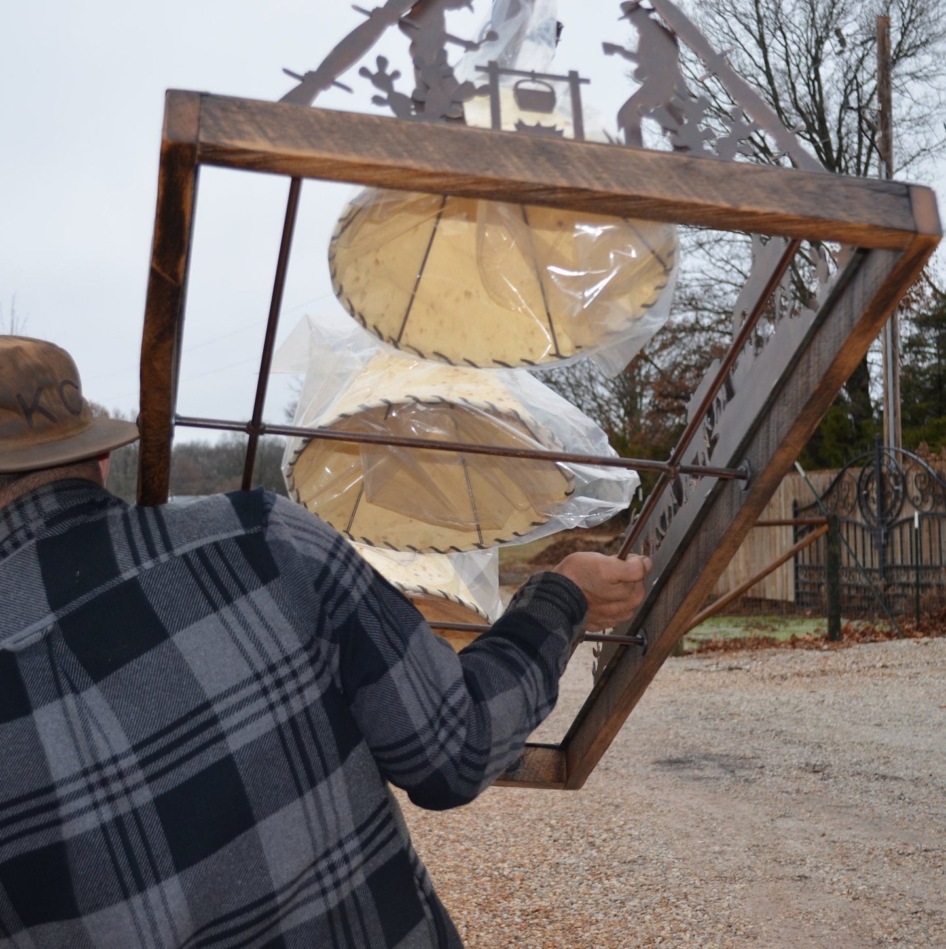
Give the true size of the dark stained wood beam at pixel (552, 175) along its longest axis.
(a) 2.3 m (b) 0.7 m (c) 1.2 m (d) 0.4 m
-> b
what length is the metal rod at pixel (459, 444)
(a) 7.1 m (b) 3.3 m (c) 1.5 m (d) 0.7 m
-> d
